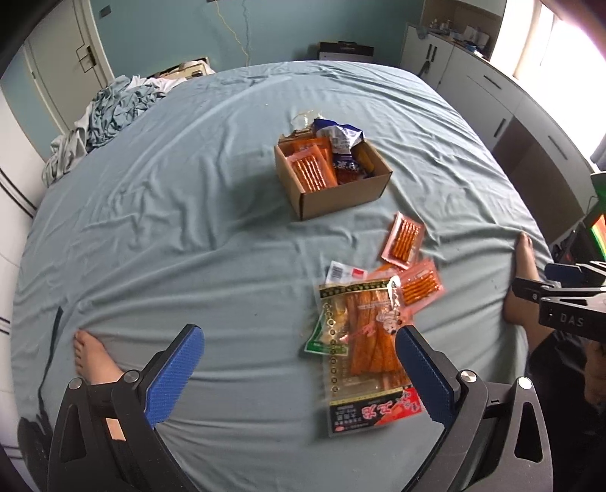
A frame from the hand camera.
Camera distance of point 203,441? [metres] 0.254
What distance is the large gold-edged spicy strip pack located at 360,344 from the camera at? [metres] 0.312
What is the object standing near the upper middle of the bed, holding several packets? It is an open brown cardboard box.
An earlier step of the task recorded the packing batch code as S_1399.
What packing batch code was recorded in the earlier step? The recorded packing batch code was S_1399.
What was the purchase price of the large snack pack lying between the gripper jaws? The purchase price cannot be determined from this photo.
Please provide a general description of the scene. The scene shows a bed covered with a grey-blue sheet, on which an open cardboard box of snack packets stands and several more packets lie loose. Gripper jaws with blue pads are visible in the foreground, and bare feet can be seen on both sides. A door, a teal wall and white cabinets appear in the background.
